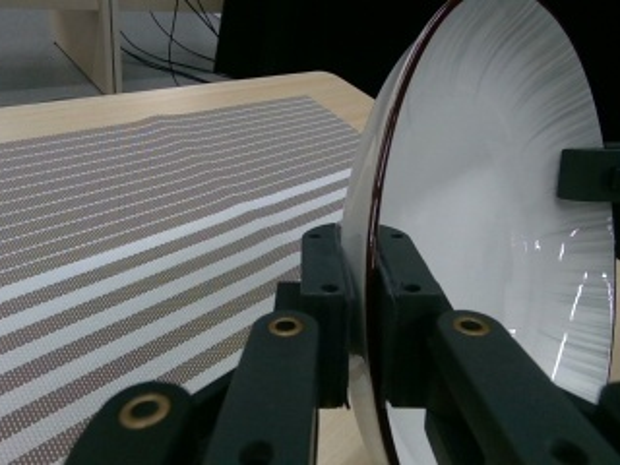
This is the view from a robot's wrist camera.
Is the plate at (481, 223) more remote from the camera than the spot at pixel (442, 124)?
Yes.
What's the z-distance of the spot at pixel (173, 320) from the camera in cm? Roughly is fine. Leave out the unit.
27
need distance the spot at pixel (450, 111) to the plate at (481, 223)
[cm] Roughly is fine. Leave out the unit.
5
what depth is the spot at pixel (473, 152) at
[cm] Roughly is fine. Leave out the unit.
16
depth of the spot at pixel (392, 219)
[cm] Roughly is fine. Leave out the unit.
13
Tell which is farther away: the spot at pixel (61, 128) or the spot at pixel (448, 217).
spot at pixel (61, 128)
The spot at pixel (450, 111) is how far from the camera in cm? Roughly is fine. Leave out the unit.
14
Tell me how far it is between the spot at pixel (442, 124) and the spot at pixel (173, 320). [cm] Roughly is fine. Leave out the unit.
21
